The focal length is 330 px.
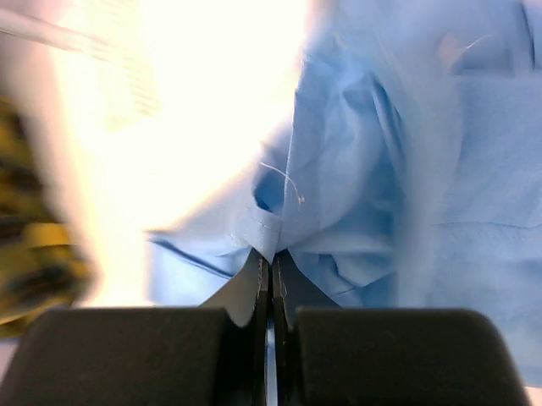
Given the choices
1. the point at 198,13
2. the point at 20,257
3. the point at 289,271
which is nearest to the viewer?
the point at 289,271

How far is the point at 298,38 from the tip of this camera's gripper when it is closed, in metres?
0.280

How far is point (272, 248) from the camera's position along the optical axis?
0.130 meters

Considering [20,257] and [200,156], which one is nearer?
[200,156]

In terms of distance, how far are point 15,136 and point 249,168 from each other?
435 mm

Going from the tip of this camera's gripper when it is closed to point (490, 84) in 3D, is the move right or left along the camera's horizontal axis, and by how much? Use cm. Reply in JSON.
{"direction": "right", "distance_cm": 16.3}

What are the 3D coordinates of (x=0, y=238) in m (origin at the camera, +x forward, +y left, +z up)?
(0.475, 0.397, -0.046)

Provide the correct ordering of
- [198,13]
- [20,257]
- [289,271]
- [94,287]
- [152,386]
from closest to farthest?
1. [152,386]
2. [289,271]
3. [198,13]
4. [20,257]
5. [94,287]

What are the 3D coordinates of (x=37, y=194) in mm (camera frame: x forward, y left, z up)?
(554, 400, 20)

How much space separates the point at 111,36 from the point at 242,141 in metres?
0.202

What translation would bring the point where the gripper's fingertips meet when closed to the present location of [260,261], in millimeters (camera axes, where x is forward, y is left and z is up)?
(-32, 3, 0)

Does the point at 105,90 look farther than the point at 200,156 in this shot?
Yes

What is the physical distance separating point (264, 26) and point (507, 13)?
228 millimetres

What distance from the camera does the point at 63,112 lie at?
58.1 cm

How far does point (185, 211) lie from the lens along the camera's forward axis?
448mm

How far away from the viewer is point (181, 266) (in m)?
0.448

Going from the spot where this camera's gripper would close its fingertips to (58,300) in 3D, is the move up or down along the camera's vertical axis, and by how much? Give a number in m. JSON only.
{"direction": "down", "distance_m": 0.123}

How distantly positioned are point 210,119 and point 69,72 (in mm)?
337

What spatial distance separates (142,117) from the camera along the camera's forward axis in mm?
460

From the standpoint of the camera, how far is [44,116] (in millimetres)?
613

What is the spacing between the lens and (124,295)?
0.522 metres

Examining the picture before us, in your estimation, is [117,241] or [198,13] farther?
[117,241]

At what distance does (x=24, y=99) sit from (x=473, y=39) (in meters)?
0.762

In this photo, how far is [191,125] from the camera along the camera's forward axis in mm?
432

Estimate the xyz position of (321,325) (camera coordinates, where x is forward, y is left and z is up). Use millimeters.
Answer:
(33, -5, -12)

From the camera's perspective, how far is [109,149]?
20.58 inches

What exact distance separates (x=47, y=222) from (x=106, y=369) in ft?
2.082
